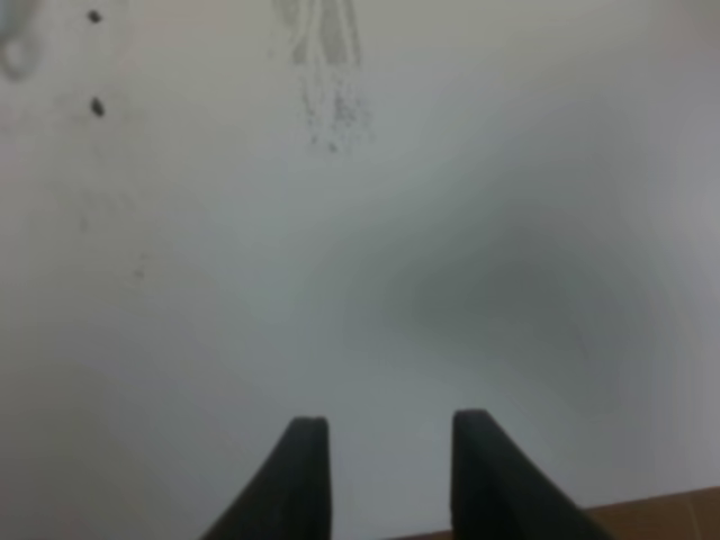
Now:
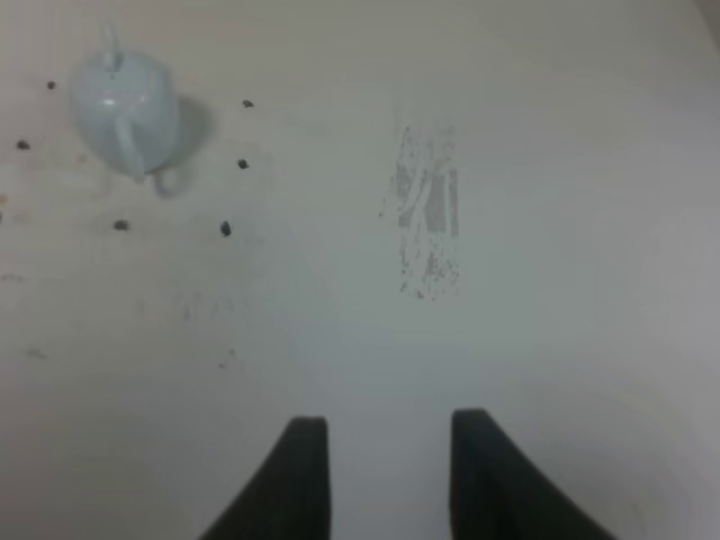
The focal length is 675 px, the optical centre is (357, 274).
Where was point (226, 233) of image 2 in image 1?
[99, 112]
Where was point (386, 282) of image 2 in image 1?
[292, 139]
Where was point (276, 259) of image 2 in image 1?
[163, 134]
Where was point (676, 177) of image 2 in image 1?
out of view
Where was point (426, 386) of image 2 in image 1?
[354, 251]
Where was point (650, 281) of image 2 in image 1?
[576, 78]
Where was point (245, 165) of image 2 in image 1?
[98, 18]
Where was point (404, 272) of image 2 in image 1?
[310, 123]
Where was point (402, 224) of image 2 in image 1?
[297, 61]
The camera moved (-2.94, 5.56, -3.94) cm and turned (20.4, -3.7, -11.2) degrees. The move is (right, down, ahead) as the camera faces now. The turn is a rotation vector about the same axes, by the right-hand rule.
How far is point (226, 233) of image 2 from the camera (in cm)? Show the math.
Same point in image 1: (99, 112)
Lens distortion: small
With the camera's turn undone = (99, 112) rotated by (-20.4, 3.7, 11.2) degrees = (167, 315)
Disparity in y = 315 − 233 = 82 px
Pixels from centre = 315 − 274 = 41 px
Depth = (focal length × move down − pixels from centre × move ahead) / disparity = (675 × 5.56 − 41 × (-3.94)) / 82 = (3753 − (-161.54)) / 82 = 3914.54 / 82 = 47.7 cm
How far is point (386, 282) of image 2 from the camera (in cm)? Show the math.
Same point in image 1: (292, 139)
Lens distortion: small
With the camera's turn undone = (292, 139) rotated by (-20.4, 3.7, 11.2) degrees = (340, 375)
Disparity in y = 375 − 282 = 93 px
Pixels from centre = 375 − 274 = 101 px
Depth = (focal length × move down − pixels from centre × move ahead) / disparity = (675 × 5.56 − 101 × (-3.94)) / 93 = (3753 − (-397.94)) / 93 = 4150.94 / 93 = 44.6 cm
